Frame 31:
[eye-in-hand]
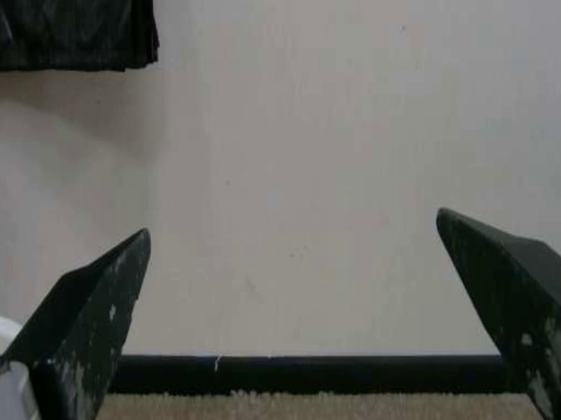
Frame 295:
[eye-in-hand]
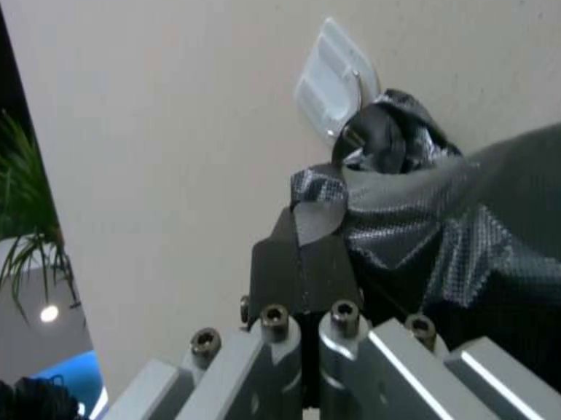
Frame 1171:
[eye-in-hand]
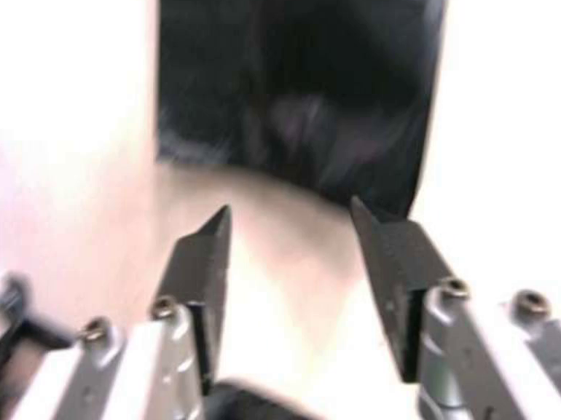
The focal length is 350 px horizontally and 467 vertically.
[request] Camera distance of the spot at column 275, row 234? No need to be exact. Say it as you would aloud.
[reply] Forty-nine centimetres.
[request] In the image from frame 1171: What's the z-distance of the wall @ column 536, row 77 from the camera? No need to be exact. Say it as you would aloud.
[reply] Thirty-seven centimetres.
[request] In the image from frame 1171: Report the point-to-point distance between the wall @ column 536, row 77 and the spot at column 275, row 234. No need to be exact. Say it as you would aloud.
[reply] Thirty-two centimetres.
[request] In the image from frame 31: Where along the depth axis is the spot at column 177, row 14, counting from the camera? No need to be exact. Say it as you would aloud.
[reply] Forty centimetres.
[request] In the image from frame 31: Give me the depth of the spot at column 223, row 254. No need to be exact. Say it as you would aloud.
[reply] Fifty-two centimetres.
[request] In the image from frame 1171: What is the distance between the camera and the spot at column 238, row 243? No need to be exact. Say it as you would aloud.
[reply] Fifty-one centimetres.
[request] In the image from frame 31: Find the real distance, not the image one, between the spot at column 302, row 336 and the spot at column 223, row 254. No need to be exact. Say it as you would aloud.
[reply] Seventeen centimetres.
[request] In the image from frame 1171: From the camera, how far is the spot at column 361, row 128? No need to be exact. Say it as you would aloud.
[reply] Thirty-five centimetres.
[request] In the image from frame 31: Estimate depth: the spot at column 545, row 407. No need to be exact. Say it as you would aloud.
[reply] Eight centimetres.
